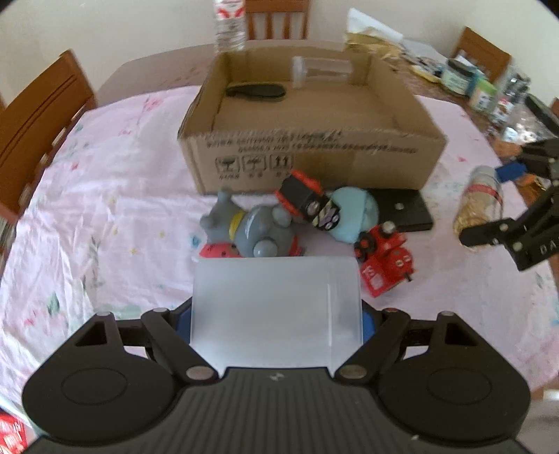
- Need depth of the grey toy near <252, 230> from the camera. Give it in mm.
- 179 mm
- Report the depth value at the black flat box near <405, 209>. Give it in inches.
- 9.5 in
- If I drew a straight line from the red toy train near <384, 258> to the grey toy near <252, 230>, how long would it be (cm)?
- 9.7 cm
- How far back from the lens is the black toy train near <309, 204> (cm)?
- 18.3 cm
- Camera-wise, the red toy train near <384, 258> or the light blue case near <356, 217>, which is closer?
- The red toy train
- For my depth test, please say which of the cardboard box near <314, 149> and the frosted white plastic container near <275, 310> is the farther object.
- The cardboard box
